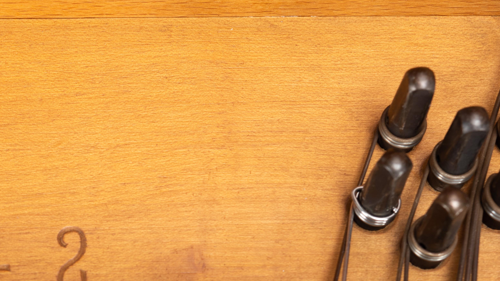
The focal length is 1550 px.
the tuning pin at [459, 149] z distance from camera: 34.6 centimetres
